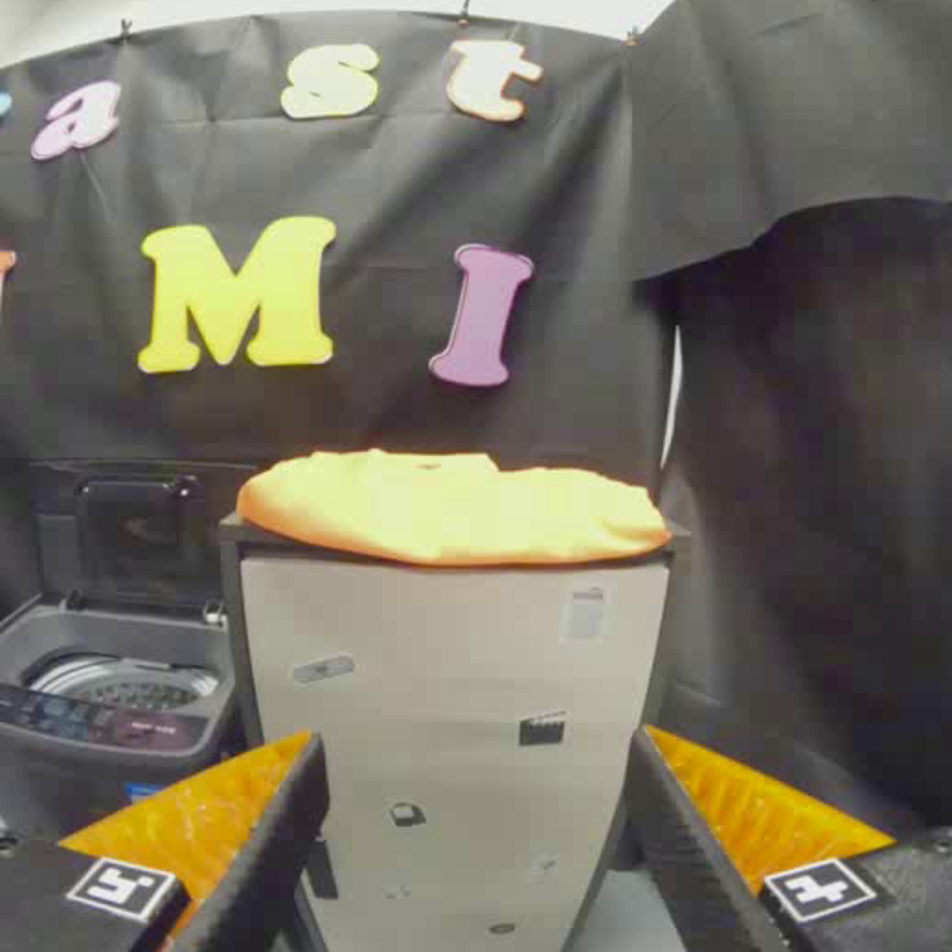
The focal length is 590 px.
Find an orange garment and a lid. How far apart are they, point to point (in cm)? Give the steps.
Orange garment: at (408, 508), depth: about 46.2 cm
Lid: at (131, 513), depth: about 67.8 cm
Offset across the image: about 40.7 cm
Depth offset = 67.8 - 46.2 = 21.6 cm
Distance = sqrt(offset across the image^2 + depth offset^2) = sqrt(40.7^2 + 21.6^2) = 46.1 cm
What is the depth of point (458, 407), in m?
1.037
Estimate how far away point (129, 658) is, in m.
0.699
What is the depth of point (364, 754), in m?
0.444
